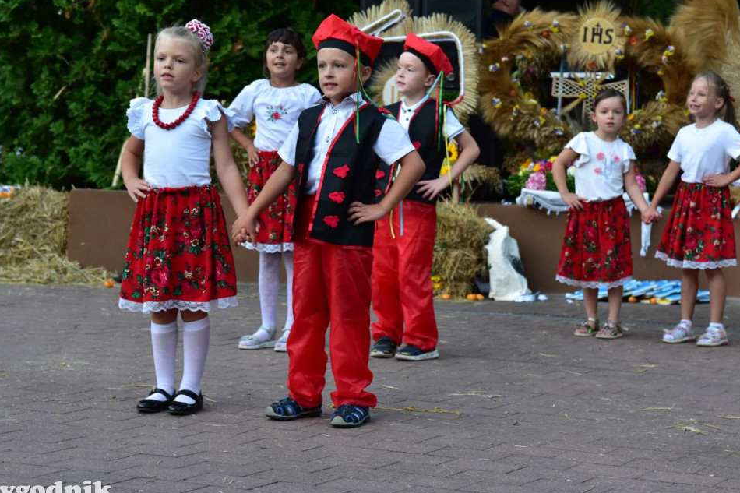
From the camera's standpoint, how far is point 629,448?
8.52m

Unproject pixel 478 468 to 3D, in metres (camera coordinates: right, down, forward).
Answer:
(0.40, 0.83, 7.89)

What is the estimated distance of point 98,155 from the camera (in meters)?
20.0

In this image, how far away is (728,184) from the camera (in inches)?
529

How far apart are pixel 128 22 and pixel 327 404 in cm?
1019

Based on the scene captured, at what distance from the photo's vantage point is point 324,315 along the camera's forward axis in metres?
9.42

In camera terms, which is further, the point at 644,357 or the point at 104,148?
the point at 104,148

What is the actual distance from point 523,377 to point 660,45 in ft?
25.0

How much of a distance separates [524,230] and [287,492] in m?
10.9

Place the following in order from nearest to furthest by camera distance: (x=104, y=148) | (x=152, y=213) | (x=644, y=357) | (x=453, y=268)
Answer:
(x=152, y=213) < (x=644, y=357) < (x=453, y=268) < (x=104, y=148)

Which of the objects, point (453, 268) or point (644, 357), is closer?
point (644, 357)

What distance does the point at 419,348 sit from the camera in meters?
12.3

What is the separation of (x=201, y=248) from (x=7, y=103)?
11746 mm

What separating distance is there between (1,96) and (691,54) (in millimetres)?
6781

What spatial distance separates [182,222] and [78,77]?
424 inches

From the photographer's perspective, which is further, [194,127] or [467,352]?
[467,352]

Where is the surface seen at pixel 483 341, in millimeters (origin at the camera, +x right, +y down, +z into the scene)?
(723, 606, 13507)

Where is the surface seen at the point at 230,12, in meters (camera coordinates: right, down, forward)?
(-1.31, -2.20, 19.88)

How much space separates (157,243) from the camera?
9.42 metres

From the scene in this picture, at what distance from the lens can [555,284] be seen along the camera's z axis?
17.8 metres

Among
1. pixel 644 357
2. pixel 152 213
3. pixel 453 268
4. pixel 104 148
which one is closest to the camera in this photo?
pixel 152 213

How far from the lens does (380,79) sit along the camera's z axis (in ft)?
60.0

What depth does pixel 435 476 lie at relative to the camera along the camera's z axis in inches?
302
